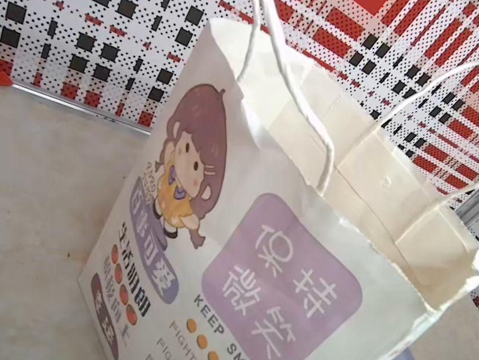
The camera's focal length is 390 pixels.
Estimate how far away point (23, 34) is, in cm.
50.1
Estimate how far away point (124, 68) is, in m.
0.567
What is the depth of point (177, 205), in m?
0.245
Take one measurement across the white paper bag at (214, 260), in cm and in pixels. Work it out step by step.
Real span: about 27.8 cm
Edge pixels: (107, 351), (374, 128)
Span in pixels = sqrt((374 - 107)^2 + (351 - 128)^2) = 348 px
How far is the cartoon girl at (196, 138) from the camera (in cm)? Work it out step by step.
Real span: about 9.3 cm
Edge pixels: (173, 238), (209, 84)
Span in pixels = sqrt((209 - 173)^2 + (238 - 84)^2) = 158 px
Distance = focal length * real span / span in pixels = 390 * 9.3 / 158 = 23.0 cm
